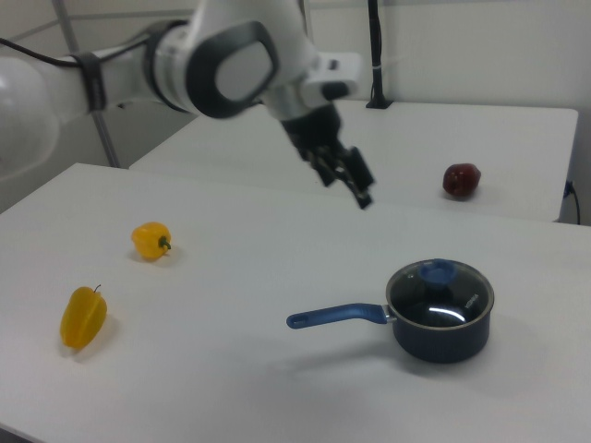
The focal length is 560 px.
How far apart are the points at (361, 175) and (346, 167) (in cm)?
4.8
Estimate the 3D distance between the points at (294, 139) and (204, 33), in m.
0.192
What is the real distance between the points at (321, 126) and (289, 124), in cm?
4.1
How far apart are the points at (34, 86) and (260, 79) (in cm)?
22.4
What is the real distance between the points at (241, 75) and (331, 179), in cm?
29.5
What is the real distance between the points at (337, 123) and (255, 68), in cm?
15.9
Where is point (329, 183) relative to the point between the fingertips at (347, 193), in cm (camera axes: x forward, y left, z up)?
3.2, 2.5, 1.7
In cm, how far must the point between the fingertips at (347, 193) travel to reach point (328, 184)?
4.4
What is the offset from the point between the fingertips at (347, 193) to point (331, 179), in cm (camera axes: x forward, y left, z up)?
3.2, 2.1, 2.3
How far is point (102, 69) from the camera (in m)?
0.621
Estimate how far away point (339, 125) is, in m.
0.721
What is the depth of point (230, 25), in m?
0.585
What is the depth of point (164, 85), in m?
0.620
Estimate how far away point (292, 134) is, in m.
0.715
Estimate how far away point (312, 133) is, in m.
0.704
